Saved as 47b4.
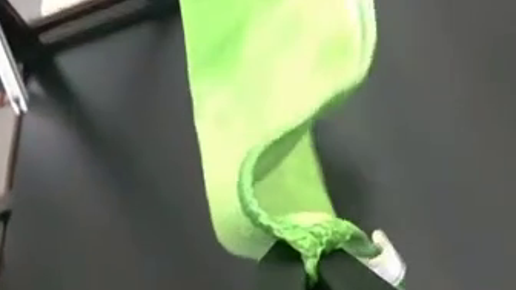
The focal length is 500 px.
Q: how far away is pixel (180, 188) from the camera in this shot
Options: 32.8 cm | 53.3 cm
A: 53.3 cm
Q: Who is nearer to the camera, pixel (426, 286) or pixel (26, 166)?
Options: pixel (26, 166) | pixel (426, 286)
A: pixel (426, 286)
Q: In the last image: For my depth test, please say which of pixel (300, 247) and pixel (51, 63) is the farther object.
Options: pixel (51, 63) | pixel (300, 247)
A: pixel (51, 63)
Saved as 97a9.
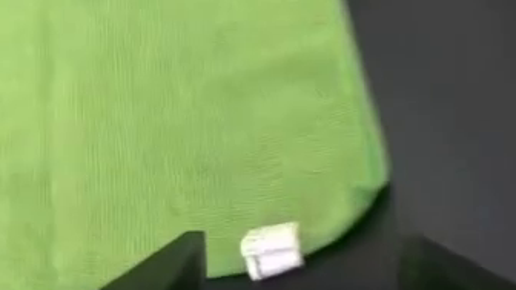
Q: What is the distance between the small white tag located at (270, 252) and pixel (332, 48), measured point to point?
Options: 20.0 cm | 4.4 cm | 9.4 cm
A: 9.4 cm
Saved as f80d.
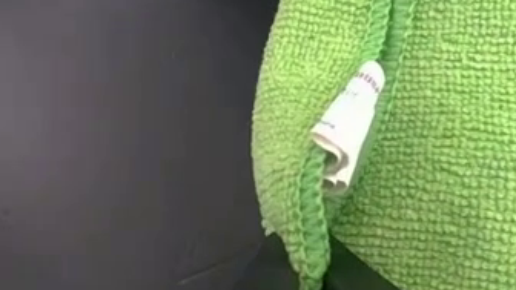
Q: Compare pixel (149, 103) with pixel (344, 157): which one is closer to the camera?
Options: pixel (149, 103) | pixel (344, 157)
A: pixel (344, 157)
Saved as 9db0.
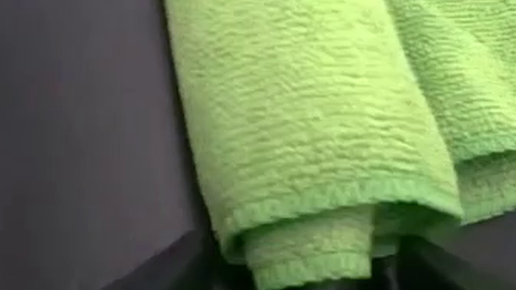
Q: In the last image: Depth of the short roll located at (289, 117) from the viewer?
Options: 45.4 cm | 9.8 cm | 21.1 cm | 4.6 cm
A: 9.8 cm
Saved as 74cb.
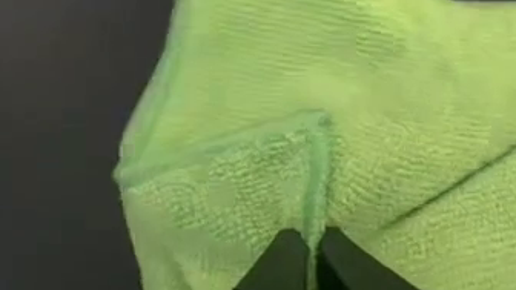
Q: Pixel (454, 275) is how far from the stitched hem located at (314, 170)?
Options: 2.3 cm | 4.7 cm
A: 4.7 cm
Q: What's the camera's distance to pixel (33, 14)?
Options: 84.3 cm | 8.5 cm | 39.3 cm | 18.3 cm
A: 18.3 cm
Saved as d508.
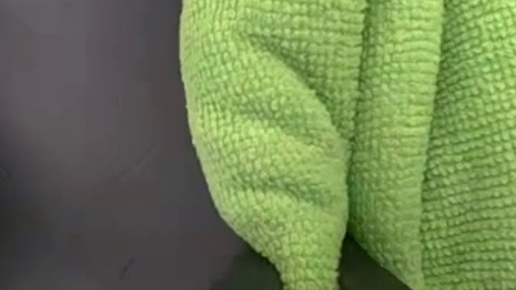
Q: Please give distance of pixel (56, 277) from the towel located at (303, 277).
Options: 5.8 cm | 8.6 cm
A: 8.6 cm
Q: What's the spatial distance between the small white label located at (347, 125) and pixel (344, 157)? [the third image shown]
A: 0.6 cm
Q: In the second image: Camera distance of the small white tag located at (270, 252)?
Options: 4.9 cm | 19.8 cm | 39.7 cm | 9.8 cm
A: 19.8 cm
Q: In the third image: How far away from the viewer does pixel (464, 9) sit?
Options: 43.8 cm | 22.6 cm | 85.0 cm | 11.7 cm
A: 11.7 cm
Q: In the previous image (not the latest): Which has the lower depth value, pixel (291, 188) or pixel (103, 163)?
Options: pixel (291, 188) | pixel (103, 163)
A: pixel (291, 188)
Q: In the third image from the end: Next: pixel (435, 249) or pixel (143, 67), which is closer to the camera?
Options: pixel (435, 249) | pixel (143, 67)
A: pixel (435, 249)
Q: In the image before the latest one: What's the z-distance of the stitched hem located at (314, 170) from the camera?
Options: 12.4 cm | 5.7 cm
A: 12.4 cm
